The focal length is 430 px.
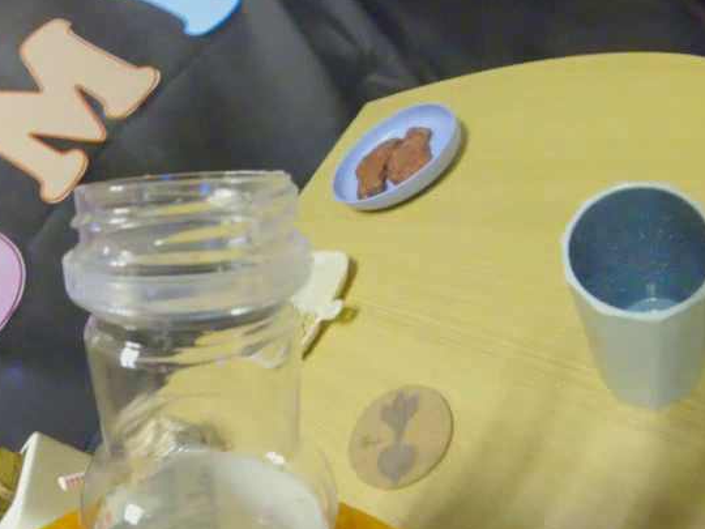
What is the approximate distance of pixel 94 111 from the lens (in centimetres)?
62.8

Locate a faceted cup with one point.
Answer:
(648, 291)

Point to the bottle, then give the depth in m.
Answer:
(200, 408), 0.072 m

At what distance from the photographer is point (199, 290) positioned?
6.5 centimetres

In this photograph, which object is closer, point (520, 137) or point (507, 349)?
point (507, 349)

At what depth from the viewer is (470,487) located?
25.6 cm

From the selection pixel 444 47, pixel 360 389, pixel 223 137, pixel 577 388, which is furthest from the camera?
pixel 444 47

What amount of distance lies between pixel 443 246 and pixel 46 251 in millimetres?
620

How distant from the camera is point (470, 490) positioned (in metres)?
0.255

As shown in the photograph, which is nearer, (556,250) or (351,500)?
(351,500)

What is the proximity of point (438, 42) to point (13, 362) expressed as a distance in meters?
1.273

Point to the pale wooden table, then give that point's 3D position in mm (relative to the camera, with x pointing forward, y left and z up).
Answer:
(551,499), at (218, -145, -158)

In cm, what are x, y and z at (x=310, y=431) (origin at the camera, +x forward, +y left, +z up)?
(37.7, 3.4, -18.0)

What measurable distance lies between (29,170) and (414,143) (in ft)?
2.090

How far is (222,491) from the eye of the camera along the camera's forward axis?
0.073m

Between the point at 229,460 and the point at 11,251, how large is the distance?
0.729 metres

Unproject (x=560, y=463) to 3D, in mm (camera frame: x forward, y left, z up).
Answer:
(235, -152, -137)

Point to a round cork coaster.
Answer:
(400, 436)

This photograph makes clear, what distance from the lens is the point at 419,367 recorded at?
0.371 meters

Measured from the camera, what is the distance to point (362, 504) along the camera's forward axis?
0.287 meters

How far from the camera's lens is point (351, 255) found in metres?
0.573
